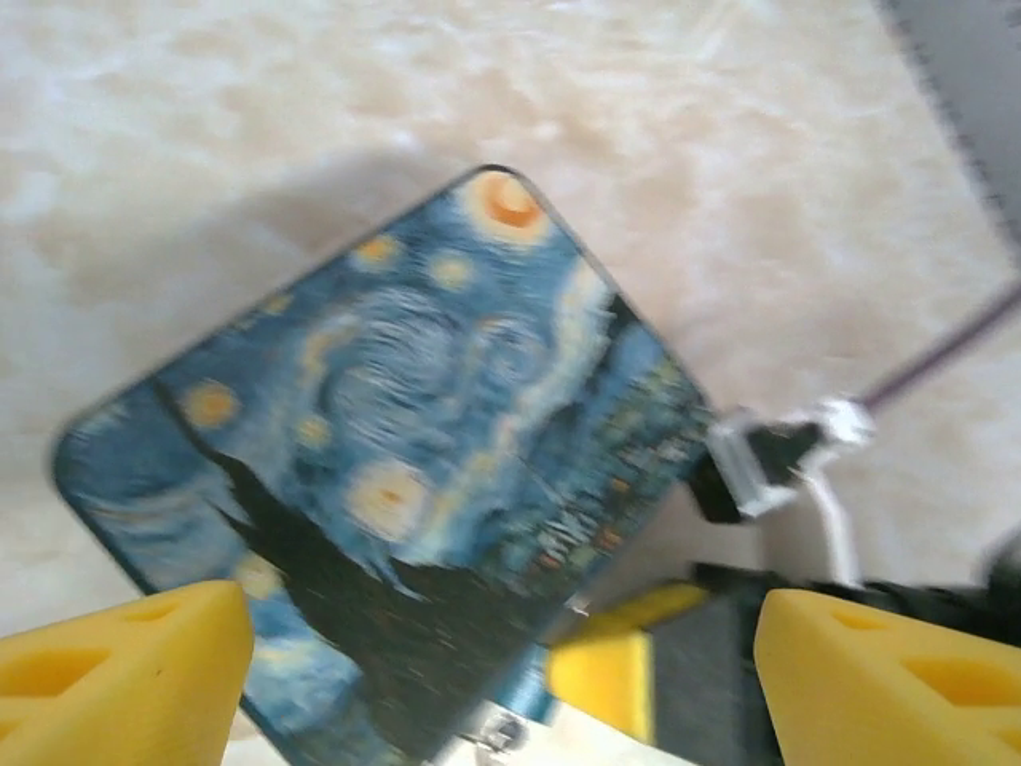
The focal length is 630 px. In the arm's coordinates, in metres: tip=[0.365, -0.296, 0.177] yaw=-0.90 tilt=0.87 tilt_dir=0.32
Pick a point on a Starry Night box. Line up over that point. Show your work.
Starry Night box: at (412, 447)
Where the gripper would land: (384, 613)
Error right in the picture ≈ 0.005 m
Error up in the picture ≈ 0.047 m
Picture right, in the arm's axes = (cos(yaw), sin(yaw)) = (cos(-0.90), sin(-0.90)) = (0.622, -0.783)
Picture up, in the arm's axes = (-sin(yaw), cos(yaw)) = (0.783, 0.622)
Move = error right * picture right + error up * picture up = 0.005 * (0.622, -0.783) + 0.047 * (0.783, 0.622) = (0.040, 0.025) m
Target = tip + move = (0.365, -0.296) + (0.040, 0.025) = (0.405, -0.271) m
Distance to move = sqrt(0.040^2 + 0.025^2) = 0.047 m
Already lined up (within 0.02 m)? 0.047 >= 0.02, so no
